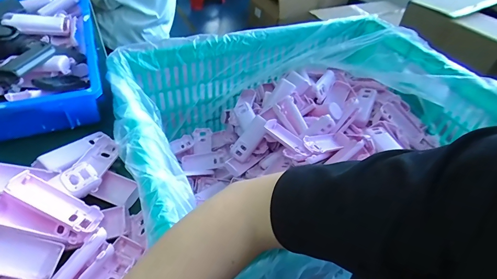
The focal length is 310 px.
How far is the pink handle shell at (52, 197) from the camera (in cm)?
38.3
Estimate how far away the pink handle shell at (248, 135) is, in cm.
68.0
